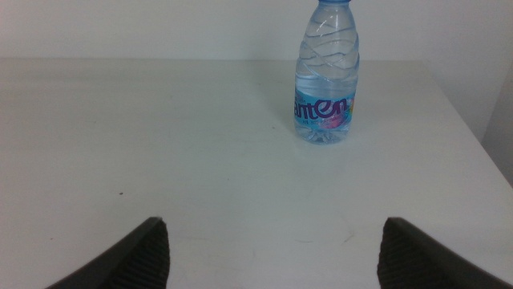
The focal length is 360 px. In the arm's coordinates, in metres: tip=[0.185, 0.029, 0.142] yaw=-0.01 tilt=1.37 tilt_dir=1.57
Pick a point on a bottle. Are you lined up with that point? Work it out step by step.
Bottle: pixel (329, 60)
Going straight down, the gripper lands: below the picture
Offset right in the picture ≈ 0.061 m
Offset up in the picture ≈ 0.258 m
Picture right, in the arm's axes = (cos(yaw), sin(yaw)) = (cos(-0.01), sin(-0.01)) = (1.000, -0.010)
Picture up, in the arm's axes = (-sin(yaw), cos(yaw)) = (0.010, 1.000)
Move = offset right * picture right + offset up * picture up = 0.061 * (1.000, -0.010) + 0.258 * (0.010, 1.000) = (0.064, 0.257) m
Goal = tip + move = (0.185, 0.029) + (0.064, 0.257) = (0.249, 0.286) m
Distance to move = sqrt(0.064^2 + 0.257^2) = 0.265 m
Lined up (within 0.02 m)? 0.265 >= 0.02, so no
